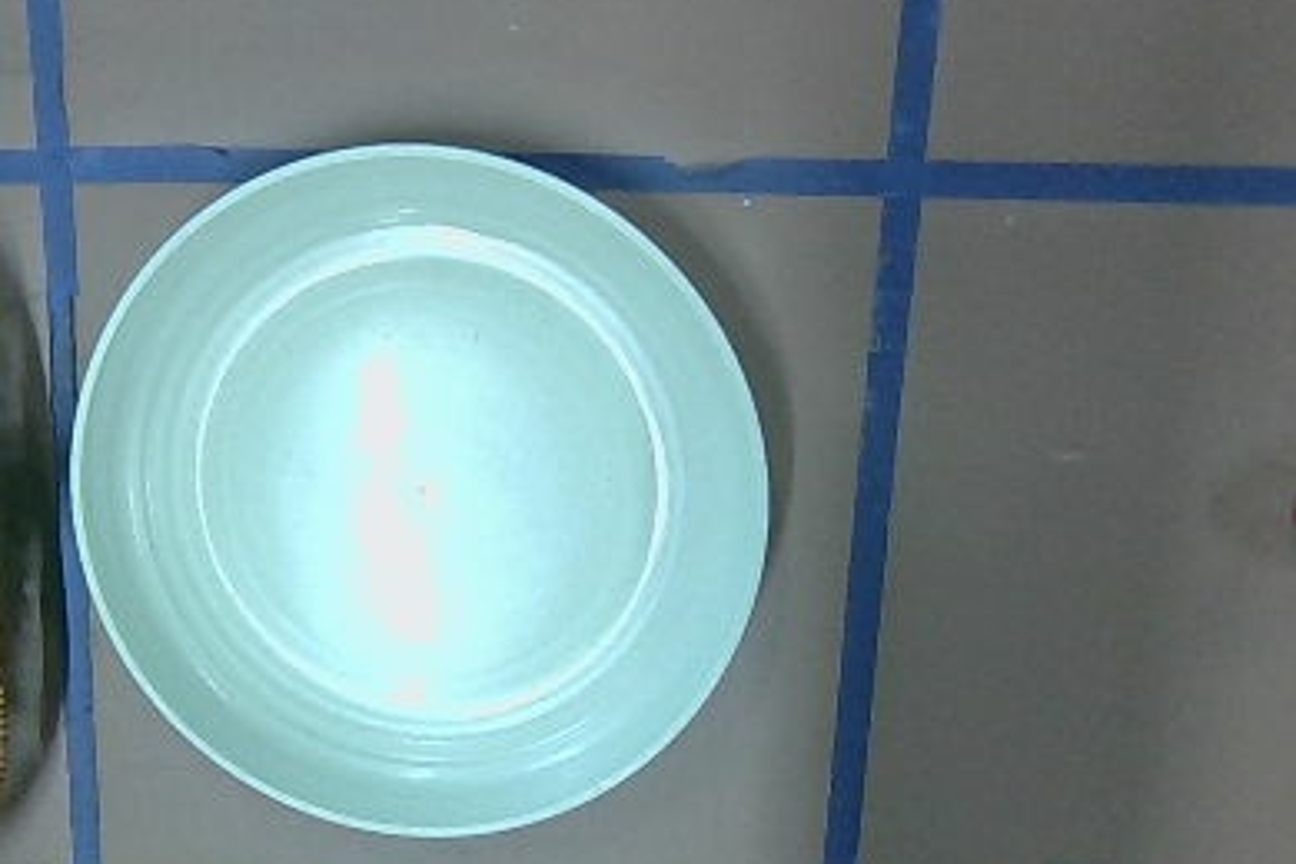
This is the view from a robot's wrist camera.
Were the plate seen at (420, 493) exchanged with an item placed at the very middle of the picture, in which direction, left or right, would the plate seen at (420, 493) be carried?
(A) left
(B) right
B
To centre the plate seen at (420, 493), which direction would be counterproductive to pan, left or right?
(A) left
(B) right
B
